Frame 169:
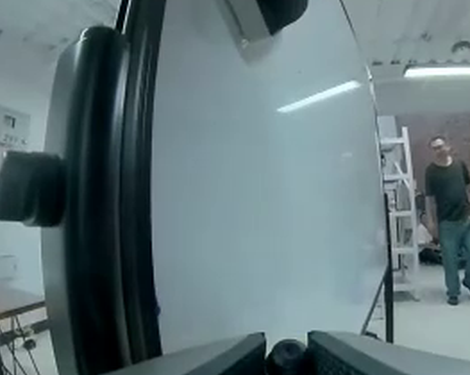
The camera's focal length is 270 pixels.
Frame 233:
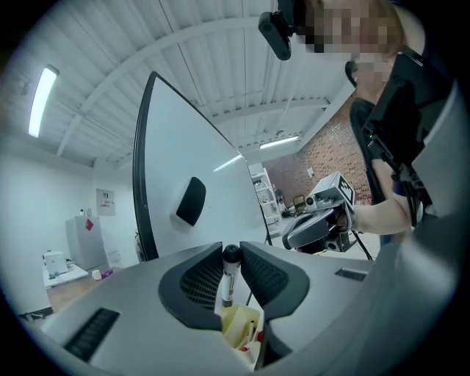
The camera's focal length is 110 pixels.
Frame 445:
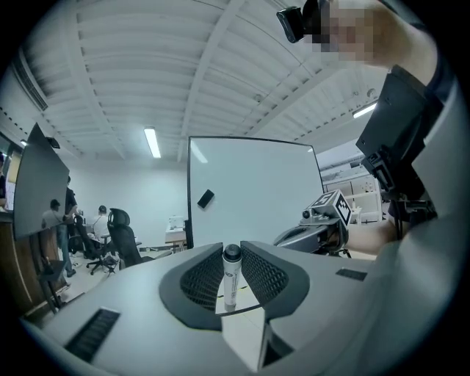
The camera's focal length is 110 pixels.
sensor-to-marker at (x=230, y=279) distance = 10.1 cm
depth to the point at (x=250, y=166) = 78.8 cm
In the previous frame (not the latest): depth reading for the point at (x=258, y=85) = 147.2 cm
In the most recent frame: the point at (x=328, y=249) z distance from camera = 15.1 cm
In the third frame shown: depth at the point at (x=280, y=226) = 74.5 cm
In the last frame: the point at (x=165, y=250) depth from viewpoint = 268.4 cm
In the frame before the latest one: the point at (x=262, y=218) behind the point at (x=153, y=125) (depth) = 93.8 cm
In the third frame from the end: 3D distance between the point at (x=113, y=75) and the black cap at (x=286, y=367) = 12.8 cm
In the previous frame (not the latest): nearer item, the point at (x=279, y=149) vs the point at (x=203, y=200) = the point at (x=203, y=200)
